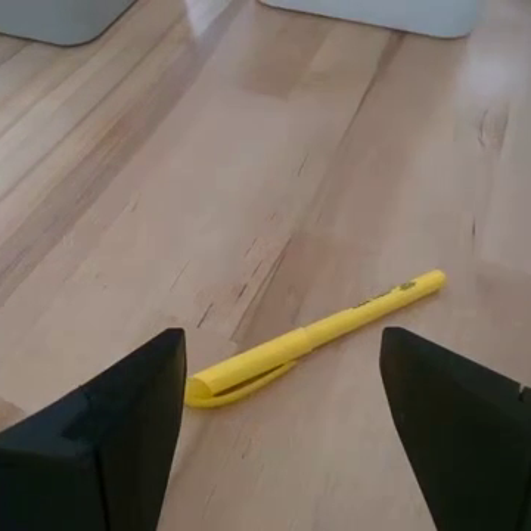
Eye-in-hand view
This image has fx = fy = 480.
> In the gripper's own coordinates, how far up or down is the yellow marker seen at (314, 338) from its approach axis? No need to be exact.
Down: 5 centimeters
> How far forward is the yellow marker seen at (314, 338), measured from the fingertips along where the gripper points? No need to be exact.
9 centimeters
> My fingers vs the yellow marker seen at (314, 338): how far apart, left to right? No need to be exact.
Right: 2 centimeters
